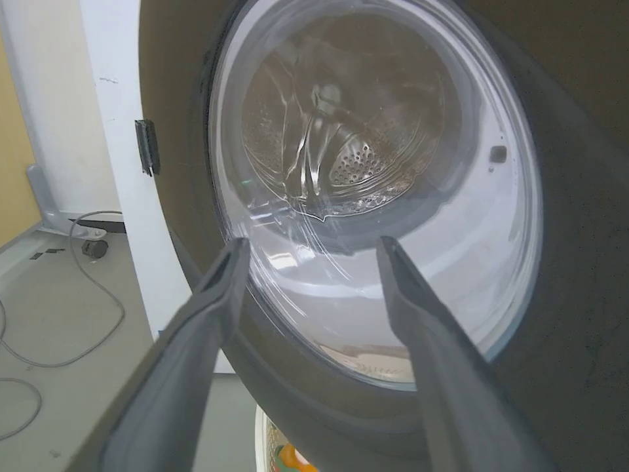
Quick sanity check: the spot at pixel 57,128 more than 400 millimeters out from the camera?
Yes
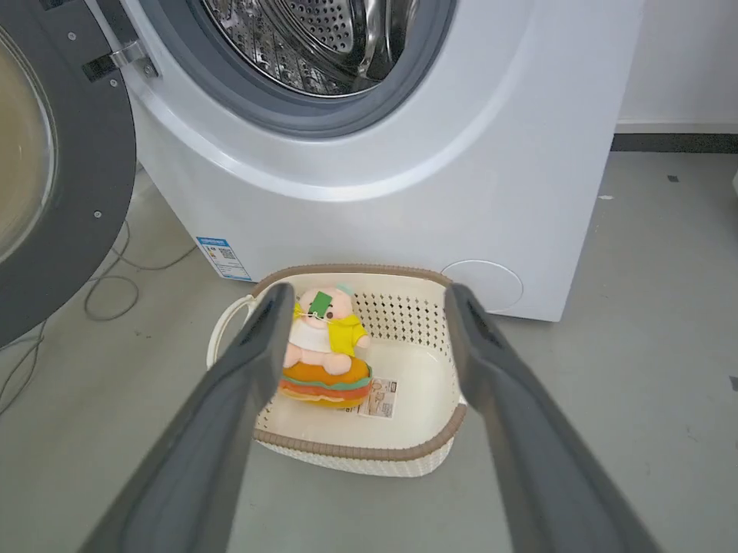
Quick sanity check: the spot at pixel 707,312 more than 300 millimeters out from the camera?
Yes
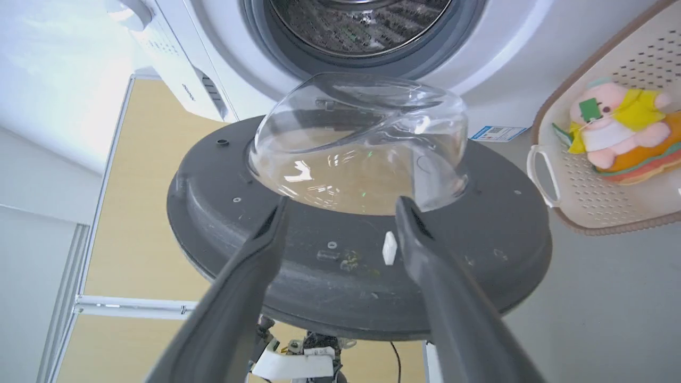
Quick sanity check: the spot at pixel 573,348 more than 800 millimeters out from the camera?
No
